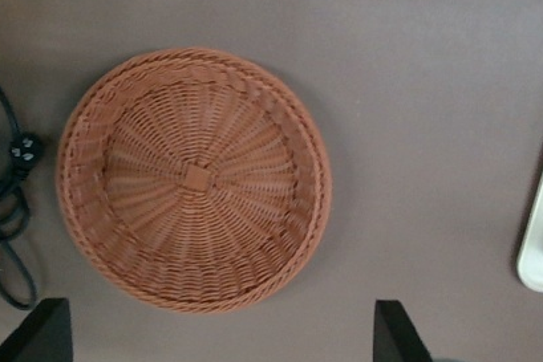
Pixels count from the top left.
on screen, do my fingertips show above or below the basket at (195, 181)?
below

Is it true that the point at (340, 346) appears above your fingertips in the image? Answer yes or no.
no

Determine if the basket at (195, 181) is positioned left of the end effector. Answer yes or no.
yes

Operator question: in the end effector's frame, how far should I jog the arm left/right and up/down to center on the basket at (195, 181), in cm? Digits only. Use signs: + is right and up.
(-6.4, -6.2)

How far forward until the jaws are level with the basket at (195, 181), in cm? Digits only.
41.4

